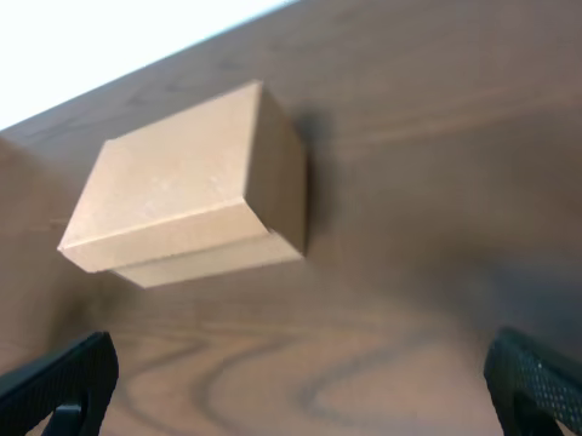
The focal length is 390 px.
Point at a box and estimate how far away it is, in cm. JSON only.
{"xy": [192, 207], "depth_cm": 29.3}
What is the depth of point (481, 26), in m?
0.40
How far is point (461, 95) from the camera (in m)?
0.37
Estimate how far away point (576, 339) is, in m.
0.23
